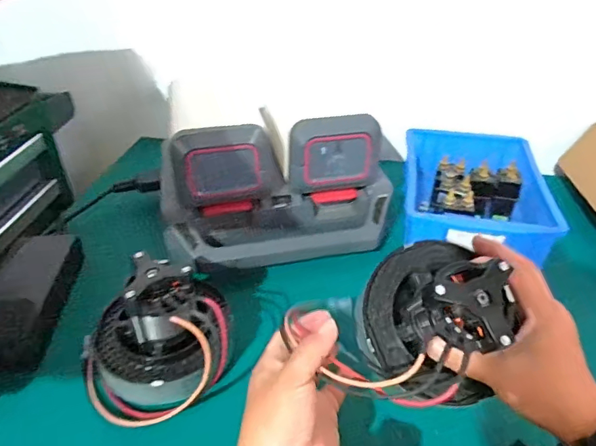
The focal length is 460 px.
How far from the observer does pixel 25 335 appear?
47.3 centimetres

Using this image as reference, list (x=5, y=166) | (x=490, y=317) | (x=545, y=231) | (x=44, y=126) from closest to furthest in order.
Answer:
(x=490, y=317) → (x=545, y=231) → (x=5, y=166) → (x=44, y=126)

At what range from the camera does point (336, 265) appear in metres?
0.577

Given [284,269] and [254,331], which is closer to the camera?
[254,331]

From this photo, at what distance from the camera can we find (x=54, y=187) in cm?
71.1

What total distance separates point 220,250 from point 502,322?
12.66 inches

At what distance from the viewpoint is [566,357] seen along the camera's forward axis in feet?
0.976

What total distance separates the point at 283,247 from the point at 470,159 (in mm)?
339

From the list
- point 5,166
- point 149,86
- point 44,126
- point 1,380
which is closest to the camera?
point 1,380

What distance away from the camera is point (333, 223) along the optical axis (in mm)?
571

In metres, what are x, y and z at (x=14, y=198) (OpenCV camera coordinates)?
(-0.398, -0.035, 0.647)

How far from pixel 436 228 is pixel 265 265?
0.207 metres

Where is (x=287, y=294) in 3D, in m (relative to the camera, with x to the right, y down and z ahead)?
(-0.012, 0.083, 0.534)

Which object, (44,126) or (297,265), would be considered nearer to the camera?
(297,265)

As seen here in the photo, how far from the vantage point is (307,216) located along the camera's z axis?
0.570 metres

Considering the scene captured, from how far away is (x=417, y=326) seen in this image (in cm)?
36.1

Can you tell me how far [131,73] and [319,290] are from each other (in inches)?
20.76

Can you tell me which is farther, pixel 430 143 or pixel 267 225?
pixel 430 143

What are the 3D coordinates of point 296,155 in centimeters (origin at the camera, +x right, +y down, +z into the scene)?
(-0.2, -7.9, 53.8)

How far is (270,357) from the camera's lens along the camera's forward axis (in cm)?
32.8

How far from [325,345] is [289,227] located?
0.878ft

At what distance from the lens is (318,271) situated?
569 millimetres

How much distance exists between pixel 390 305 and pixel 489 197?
13.27 inches
